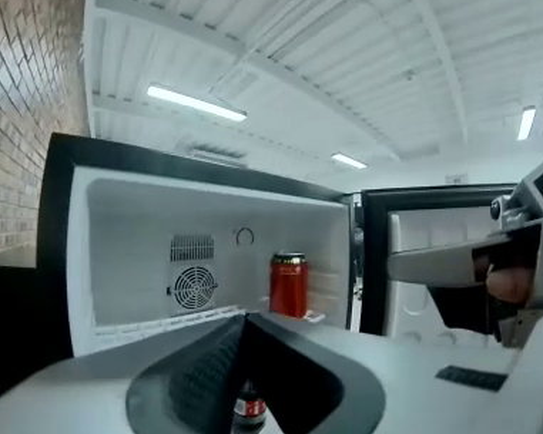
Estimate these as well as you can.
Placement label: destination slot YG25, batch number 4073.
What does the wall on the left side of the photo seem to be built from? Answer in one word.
Brick

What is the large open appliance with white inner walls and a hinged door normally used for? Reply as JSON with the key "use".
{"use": "keeping food and drinks cold"}

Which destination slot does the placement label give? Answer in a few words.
Slot YG25

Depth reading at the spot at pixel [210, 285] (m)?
0.4

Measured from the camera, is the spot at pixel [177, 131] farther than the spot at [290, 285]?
Yes

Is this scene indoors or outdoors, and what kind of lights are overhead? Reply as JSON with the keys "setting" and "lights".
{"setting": "indoors", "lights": "long white tube-style lights"}

